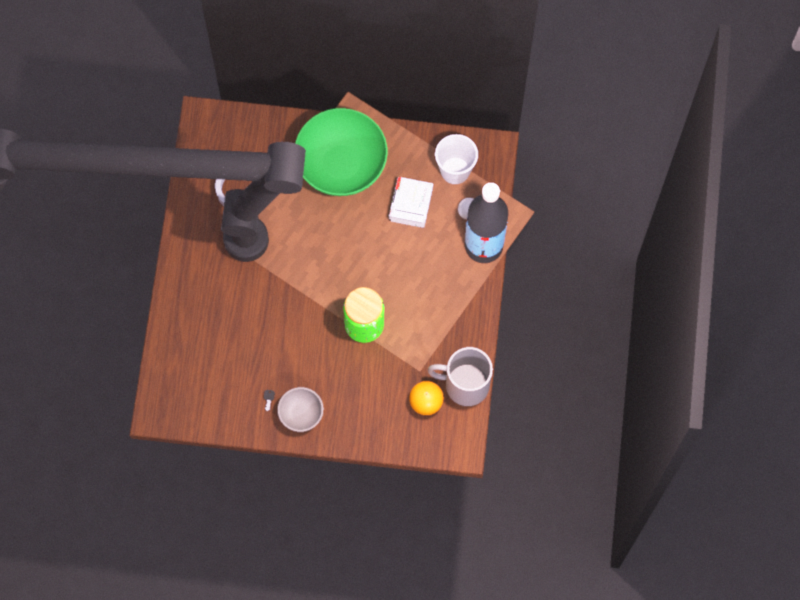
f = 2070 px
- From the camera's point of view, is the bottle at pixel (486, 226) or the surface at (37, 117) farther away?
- The surface at (37, 117).
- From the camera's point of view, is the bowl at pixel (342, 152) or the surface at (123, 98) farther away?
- The surface at (123, 98).
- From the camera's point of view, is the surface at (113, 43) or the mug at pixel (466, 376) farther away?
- The surface at (113, 43).
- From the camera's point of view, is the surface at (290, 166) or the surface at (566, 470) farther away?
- The surface at (566, 470).
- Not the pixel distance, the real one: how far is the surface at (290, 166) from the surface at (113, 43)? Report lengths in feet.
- 4.9ft.
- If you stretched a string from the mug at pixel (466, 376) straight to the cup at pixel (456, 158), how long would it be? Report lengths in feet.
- 1.5ft.
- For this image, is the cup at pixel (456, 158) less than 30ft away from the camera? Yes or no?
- Yes.
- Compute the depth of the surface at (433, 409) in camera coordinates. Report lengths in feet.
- 12.8ft.
